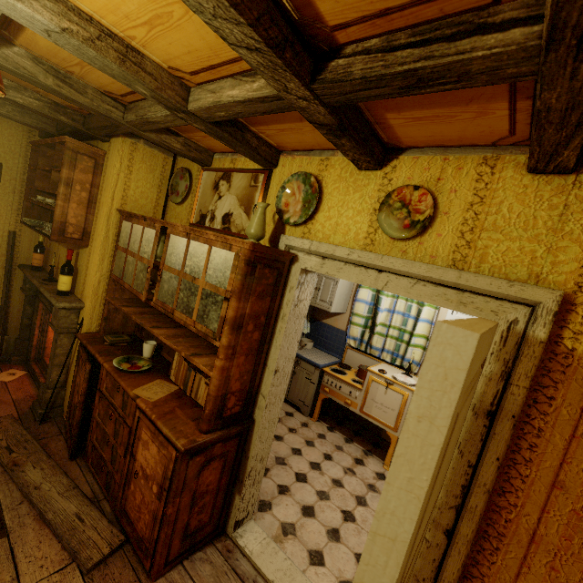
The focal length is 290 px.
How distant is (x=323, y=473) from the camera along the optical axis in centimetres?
318

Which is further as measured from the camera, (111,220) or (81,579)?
(111,220)

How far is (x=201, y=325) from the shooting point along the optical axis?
1908 millimetres

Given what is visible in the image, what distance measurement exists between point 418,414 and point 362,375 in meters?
3.74

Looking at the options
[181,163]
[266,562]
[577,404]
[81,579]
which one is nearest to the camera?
[577,404]

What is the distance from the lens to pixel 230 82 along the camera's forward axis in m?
1.39

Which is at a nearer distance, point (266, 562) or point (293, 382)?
point (266, 562)

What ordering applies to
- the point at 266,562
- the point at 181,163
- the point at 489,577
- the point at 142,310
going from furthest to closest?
1. the point at 181,163
2. the point at 142,310
3. the point at 266,562
4. the point at 489,577

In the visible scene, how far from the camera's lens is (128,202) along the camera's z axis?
2846 mm

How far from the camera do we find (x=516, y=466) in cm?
127

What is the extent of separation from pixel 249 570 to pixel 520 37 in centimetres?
301

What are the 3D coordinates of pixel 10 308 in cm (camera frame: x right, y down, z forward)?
(-365, 22, 379)

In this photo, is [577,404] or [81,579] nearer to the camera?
[577,404]

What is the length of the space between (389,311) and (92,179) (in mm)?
3865

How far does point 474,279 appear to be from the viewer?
134 cm

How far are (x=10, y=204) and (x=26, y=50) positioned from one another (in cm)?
269

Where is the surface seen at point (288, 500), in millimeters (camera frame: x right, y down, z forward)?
(-30, 1937, 2701)

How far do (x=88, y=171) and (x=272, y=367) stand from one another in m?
2.53

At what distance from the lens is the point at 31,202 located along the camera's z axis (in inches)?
137

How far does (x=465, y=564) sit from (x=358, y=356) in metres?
3.10

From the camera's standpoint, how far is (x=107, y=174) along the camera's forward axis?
276 centimetres

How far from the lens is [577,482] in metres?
1.16

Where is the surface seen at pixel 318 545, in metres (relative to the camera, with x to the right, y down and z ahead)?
(0.22, 2.04, 2.35)
